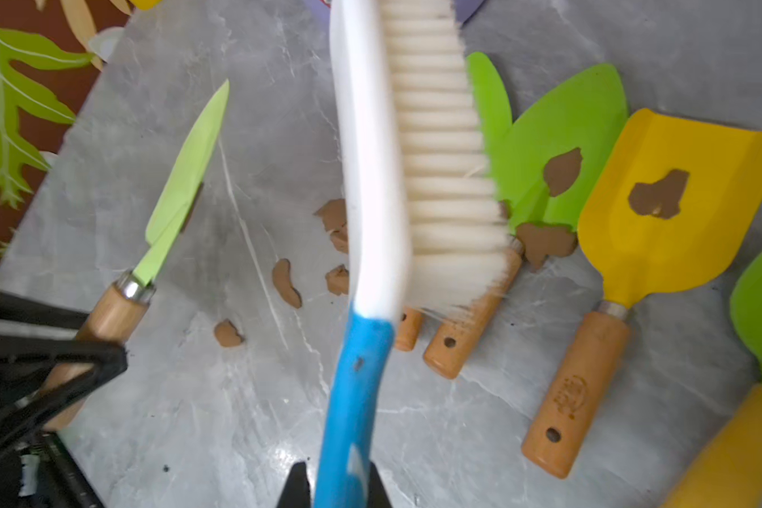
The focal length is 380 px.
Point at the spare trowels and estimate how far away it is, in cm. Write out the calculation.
Pixel: (668, 210)
Endpoints: (542, 466), (713, 125)
Span in pixels = sqrt((713 - 542)**2 + (466 - 125)**2) = 381 px
Physical span ~ 18.9 cm
Depth = focal length * physical span / span in pixels = 380 * 18.9 / 381 = 18.9 cm
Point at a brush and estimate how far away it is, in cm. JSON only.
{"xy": [410, 132], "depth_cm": 9.4}
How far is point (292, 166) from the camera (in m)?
0.341
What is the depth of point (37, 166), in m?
0.560
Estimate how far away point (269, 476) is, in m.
0.278
